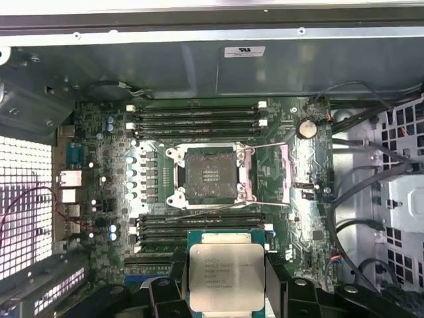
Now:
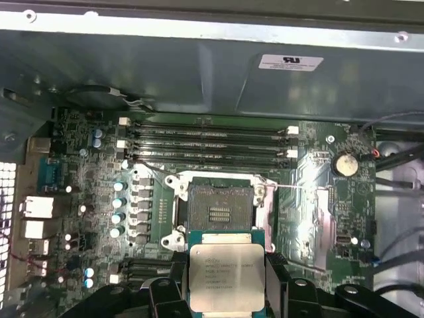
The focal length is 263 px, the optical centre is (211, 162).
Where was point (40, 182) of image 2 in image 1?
[68, 161]
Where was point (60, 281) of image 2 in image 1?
[91, 236]
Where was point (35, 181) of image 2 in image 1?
[64, 160]
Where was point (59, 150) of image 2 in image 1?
[81, 135]
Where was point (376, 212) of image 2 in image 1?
[335, 165]
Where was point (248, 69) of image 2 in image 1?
[217, 58]
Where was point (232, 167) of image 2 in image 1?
[218, 138]
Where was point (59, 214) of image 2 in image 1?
[84, 185]
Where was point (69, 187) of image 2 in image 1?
[91, 163]
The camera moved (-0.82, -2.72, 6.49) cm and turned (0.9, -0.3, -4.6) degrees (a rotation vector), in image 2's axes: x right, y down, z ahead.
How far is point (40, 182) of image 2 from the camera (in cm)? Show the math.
Same point in image 1: (68, 161)
Lens distortion: small
Without the rotation = (68, 161) rotated by (-0.9, 0.3, 4.6) degrees = (70, 154)
Shift in x = 70 − 40 = 30 px
Pixels from centre = 70 − 211 = -141 px
Depth = (focal length × move right − pixels from centre × move ahead) ÷ shift = (263 × (-0.82) − (-141) × 6.49) ÷ 30 = (-215.66 − (-915.09)) ÷ 30 = 699.43 ÷ 30 = 23.3 cm
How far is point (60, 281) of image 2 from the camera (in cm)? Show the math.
Same point in image 1: (91, 236)
Lens distortion: small
Without the rotation = (91, 236) rotated by (-0.9, 0.3, 4.6) degrees = (86, 230)
Shift in y = 230 − 281 = -51 px
Pixels from centre = 230 − 162 = 68 px
Depth = (focal length × move down − pixels from centre × move ahead) ÷ shift = (263 × (-2.72) − 68 × 6.49) ÷ (-51) = (-715.36 − 441.32) ÷ (-51) = -1156.68 ÷ (-51) = 22.7 cm
